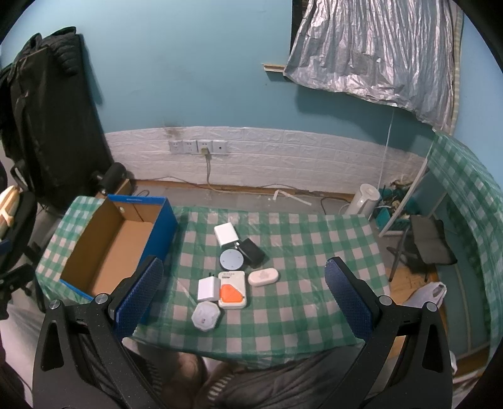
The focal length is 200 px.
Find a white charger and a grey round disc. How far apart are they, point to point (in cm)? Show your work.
White charger: pixel (225, 235), depth ≈ 50.0 cm
Grey round disc: pixel (230, 259), depth ≈ 45.6 cm
Gap across the image ≈ 5.4 cm
Depth gap = 50.0 − 45.6 = 4.4 cm
Straight-line distance = √(gap across the image² + depth gap²) = √(5.4² + 4.4²) = 7.0 cm
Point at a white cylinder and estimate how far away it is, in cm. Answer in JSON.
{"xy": [364, 198], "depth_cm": 80.8}
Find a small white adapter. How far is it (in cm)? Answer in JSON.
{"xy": [207, 288], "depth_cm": 38.5}
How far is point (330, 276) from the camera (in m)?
0.097
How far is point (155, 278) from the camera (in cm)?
9.4
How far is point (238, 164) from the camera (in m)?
1.068
